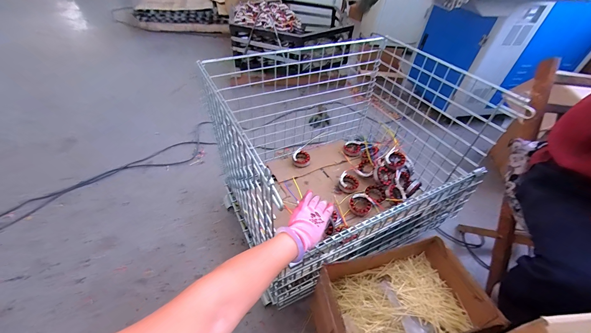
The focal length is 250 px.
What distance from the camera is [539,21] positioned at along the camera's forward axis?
1.240m

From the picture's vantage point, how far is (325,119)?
1215mm

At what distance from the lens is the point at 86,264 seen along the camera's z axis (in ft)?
3.106

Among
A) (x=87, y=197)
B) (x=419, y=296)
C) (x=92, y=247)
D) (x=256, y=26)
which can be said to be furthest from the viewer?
(x=256, y=26)

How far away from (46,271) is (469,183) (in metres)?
1.537

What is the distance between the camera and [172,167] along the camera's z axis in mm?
1338

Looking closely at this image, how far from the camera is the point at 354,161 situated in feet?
3.938

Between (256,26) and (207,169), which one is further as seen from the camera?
(256,26)

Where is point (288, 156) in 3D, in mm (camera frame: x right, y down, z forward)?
(-36, -48, 1229)

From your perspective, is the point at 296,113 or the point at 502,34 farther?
the point at 502,34

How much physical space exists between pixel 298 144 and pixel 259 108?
0.303 metres

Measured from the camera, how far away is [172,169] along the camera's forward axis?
4.356 feet

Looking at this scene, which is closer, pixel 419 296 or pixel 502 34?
pixel 419 296

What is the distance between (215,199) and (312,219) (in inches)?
29.93

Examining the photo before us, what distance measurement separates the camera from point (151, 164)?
1.327 metres

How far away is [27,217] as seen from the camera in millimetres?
1071

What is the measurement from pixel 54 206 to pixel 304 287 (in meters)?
1.167

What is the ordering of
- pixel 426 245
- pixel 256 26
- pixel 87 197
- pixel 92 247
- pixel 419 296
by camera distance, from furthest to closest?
pixel 256 26, pixel 87 197, pixel 92 247, pixel 426 245, pixel 419 296

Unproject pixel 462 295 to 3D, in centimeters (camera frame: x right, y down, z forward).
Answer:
(44.4, 34.3, 67.1)

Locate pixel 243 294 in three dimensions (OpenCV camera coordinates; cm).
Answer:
(-6.8, 16.6, 32.8)

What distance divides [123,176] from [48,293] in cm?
56.0

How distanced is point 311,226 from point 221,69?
608mm

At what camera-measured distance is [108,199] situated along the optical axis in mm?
1156
